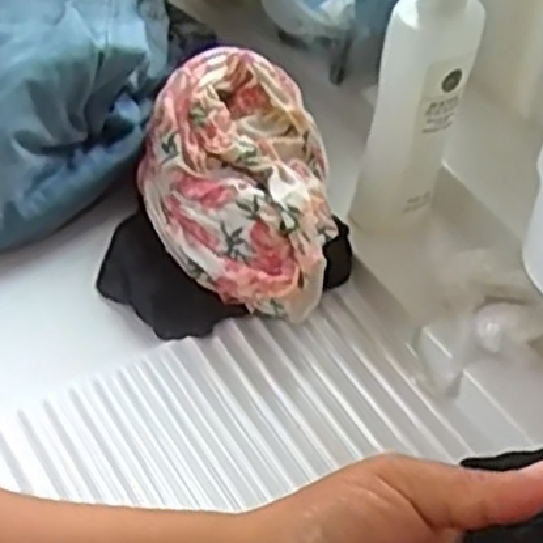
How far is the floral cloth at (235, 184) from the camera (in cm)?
62.3
